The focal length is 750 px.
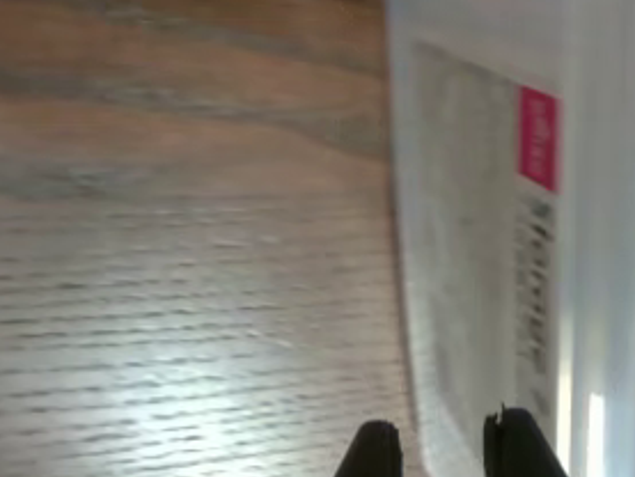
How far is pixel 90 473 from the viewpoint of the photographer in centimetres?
18.2

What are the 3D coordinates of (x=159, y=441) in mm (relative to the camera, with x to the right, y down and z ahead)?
(-34, 46, 184)

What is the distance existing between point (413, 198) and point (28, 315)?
8.3 cm

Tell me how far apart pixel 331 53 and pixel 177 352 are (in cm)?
7.4

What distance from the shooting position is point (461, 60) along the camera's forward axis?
162 millimetres

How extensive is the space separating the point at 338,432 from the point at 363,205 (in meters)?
0.061

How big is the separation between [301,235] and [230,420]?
0.048 metres

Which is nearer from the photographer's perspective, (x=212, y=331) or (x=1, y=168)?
(x=1, y=168)

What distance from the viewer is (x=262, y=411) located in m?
0.188

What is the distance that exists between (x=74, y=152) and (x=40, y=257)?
2.2cm

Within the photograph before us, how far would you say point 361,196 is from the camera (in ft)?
0.574

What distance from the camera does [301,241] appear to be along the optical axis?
175 millimetres

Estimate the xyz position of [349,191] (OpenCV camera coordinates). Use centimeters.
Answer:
(0.8, -1.1, 17.4)

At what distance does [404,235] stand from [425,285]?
0.013 m

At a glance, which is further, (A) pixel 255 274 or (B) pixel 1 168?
(A) pixel 255 274

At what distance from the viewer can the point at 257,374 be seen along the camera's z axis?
0.184 metres

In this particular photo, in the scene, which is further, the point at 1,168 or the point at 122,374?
the point at 122,374

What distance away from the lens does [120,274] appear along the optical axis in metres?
0.167

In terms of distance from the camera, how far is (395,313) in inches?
7.43

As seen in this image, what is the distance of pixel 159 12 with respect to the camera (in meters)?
0.151

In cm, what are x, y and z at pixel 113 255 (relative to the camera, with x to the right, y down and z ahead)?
(-4.0, 0.3, 16.6)
